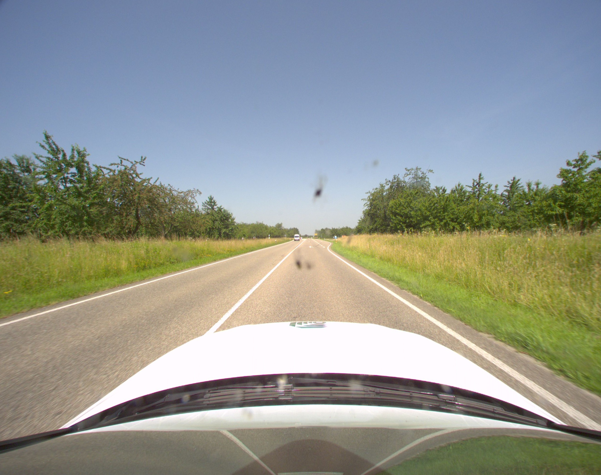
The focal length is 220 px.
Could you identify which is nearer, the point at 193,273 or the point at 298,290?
the point at 298,290

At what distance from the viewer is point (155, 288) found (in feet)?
22.8

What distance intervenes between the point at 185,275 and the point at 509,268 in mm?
11212

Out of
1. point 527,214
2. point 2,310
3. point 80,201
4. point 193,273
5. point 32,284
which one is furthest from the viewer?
point 527,214

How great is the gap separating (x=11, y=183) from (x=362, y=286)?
3381cm

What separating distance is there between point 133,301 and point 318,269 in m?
7.03

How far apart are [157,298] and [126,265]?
651cm

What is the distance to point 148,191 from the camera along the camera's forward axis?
75.5 feet

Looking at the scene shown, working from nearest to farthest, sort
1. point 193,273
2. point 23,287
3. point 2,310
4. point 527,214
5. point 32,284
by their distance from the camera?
point 2,310, point 23,287, point 32,284, point 193,273, point 527,214

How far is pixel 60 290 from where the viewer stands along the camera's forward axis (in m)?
6.92

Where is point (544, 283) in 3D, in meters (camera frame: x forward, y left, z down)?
(5.05, -5.39, 1.04)

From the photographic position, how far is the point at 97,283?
7.00 meters

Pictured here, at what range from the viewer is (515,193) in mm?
34446

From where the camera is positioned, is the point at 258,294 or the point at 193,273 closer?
the point at 258,294

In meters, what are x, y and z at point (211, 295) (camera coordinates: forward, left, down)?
(6.01, 2.50, 1.57)

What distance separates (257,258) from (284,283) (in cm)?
975

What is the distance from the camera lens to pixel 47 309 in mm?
4969

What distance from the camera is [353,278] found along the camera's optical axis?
8365mm

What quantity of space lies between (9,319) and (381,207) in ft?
141

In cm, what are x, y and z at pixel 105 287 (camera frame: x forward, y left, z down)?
(703, 621, 157)

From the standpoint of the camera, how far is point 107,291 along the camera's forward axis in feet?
21.8

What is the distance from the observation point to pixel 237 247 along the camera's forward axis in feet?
86.7

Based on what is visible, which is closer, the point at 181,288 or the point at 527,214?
the point at 181,288
